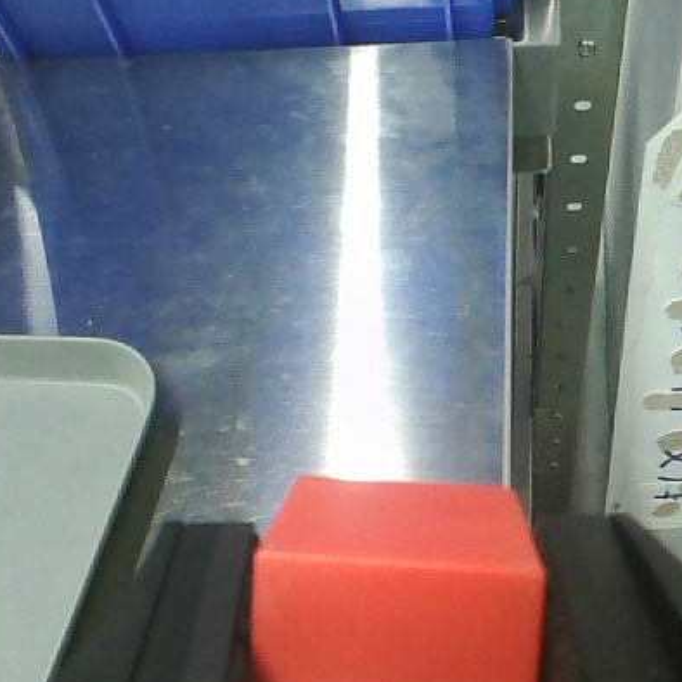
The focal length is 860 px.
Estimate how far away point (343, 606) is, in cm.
9.8
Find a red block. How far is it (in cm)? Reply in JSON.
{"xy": [400, 591], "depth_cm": 9.7}
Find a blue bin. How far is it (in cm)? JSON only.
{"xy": [38, 6], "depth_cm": 51.0}
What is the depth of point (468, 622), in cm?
9.8
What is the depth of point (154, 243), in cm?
40.3
